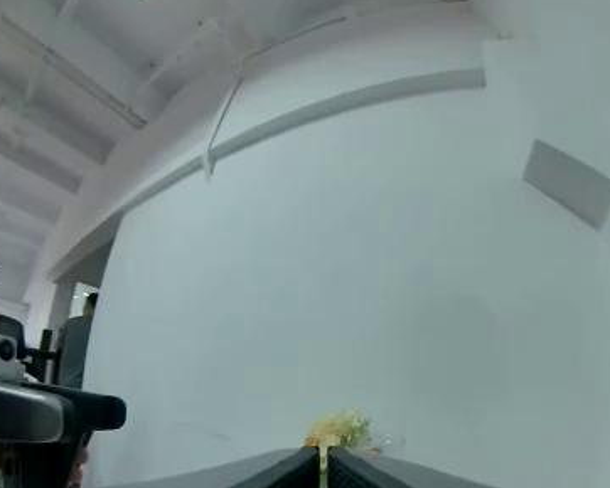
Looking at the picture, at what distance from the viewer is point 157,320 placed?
1.00 meters

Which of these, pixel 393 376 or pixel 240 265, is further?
pixel 240 265

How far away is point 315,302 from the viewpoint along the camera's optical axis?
26.78 inches

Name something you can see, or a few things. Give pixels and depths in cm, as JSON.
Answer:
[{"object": "flowers", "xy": [337, 431], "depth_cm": 33.2}]

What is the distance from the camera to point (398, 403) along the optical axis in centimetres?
45.4

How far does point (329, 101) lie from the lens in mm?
1040

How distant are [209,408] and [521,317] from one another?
90.5 cm

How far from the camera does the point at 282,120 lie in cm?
114.3

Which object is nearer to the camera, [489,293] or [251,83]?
[489,293]

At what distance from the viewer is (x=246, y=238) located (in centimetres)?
94.2

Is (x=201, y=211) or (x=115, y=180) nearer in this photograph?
(x=201, y=211)

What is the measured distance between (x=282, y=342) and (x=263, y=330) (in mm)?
79

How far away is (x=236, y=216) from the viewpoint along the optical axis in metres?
1.03

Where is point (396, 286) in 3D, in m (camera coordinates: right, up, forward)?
(0.226, -0.100, 0.595)

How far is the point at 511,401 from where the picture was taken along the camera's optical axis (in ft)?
1.15

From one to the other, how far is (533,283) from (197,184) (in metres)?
1.44

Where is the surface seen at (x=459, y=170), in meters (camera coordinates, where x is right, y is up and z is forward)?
(0.432, 0.231, 0.674)

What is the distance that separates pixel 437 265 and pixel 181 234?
110.9 centimetres
